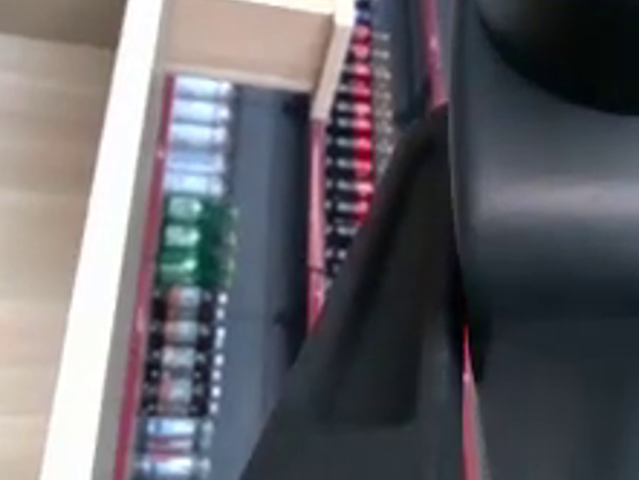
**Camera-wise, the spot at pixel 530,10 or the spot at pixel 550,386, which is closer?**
The spot at pixel 530,10

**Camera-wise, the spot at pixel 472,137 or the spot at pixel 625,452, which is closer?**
The spot at pixel 472,137

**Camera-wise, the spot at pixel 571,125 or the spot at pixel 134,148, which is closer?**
The spot at pixel 571,125

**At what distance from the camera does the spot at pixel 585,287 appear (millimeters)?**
79 mm

